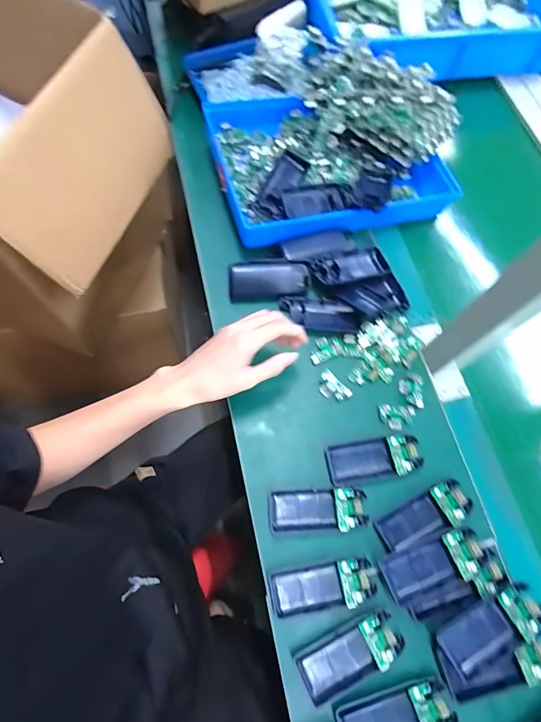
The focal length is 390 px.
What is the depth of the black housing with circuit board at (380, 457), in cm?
42.9
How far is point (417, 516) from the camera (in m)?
0.40
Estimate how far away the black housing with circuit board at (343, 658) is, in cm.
36.5
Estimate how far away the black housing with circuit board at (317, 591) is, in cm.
38.7
